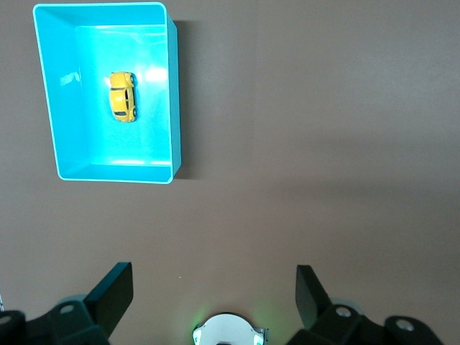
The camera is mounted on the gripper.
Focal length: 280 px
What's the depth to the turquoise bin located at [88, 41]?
Estimated at 58.6 cm.
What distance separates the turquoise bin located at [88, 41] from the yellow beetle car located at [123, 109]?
It's about 16.6 cm.
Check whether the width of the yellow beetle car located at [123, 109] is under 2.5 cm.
no
